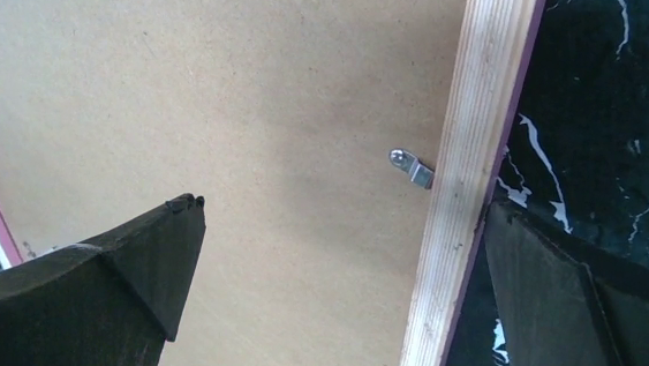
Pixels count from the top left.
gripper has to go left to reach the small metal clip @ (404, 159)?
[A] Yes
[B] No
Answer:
[B]
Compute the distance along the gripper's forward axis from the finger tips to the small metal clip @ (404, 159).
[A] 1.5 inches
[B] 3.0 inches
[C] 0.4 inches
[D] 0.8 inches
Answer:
[D]
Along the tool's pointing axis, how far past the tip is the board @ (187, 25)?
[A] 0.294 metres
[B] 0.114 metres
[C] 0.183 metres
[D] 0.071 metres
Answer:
[D]
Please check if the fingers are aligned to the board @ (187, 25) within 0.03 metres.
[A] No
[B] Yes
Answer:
[A]
